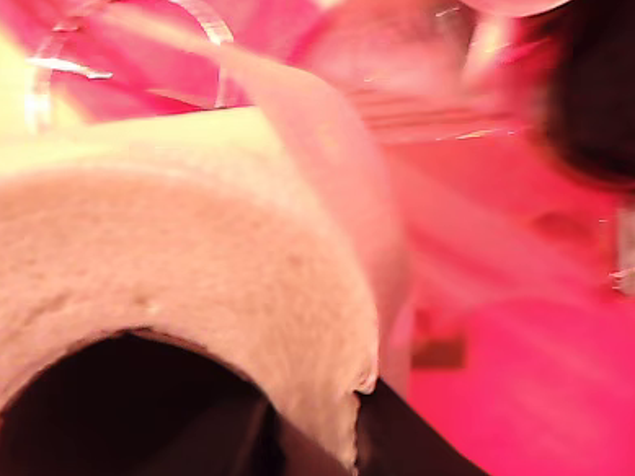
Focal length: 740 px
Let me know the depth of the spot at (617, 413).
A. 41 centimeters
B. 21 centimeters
A
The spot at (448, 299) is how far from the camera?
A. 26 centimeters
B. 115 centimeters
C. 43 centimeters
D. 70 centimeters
C
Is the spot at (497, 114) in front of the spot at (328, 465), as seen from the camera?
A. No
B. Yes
A
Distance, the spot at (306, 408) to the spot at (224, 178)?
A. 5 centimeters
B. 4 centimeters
B
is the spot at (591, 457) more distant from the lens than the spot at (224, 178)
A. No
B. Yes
B
